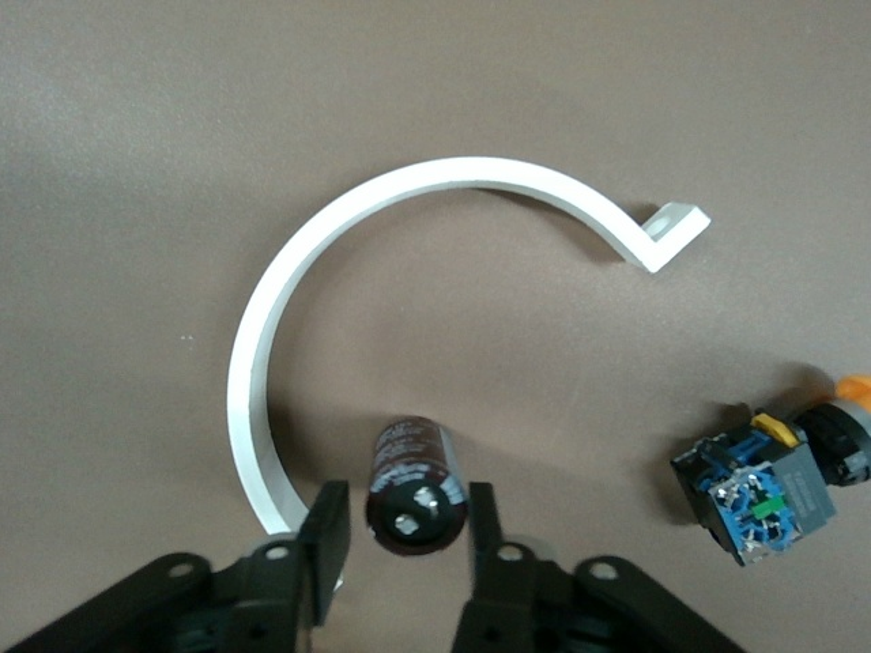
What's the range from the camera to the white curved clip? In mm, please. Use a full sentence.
In camera coordinates, the white curved clip has a depth of 162 millimeters.
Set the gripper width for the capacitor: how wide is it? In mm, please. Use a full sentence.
For the capacitor, the width is 26 millimeters.
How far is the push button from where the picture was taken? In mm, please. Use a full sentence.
The range from the camera to the push button is 175 millimeters.
